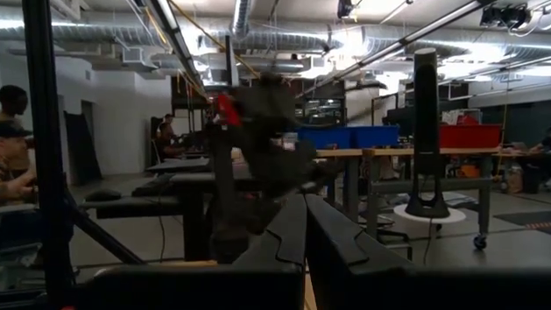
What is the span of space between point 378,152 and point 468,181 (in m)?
0.936

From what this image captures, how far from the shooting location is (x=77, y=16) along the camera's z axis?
12.337 ft

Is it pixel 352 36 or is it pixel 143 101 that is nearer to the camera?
pixel 352 36

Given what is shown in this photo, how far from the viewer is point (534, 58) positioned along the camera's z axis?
5162 mm

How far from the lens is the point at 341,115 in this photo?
219.63 inches

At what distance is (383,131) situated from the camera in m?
2.603

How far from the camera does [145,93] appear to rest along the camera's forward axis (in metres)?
5.377

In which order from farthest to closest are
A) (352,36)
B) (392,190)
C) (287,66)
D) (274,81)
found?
(287,66) > (352,36) > (392,190) > (274,81)

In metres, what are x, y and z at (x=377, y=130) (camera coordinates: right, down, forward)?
(0.936, -0.220, 2.604)

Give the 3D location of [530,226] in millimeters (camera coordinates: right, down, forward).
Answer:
(2893, 810, 3196)

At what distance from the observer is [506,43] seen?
4763 millimetres

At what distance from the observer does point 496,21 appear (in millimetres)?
4185

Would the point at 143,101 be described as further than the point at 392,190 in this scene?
Yes

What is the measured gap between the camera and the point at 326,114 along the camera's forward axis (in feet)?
18.227

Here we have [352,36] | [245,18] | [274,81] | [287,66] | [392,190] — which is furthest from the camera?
[287,66]

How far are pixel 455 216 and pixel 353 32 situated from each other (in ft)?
11.838

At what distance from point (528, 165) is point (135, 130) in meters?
6.937

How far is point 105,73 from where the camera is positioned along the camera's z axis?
5249mm

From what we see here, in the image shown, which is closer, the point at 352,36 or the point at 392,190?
the point at 392,190

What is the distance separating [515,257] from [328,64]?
405.9 centimetres

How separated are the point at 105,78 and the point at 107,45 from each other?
1.144m

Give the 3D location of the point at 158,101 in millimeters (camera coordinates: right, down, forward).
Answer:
(-2222, -1020, 5410)

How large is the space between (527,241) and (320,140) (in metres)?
2.341
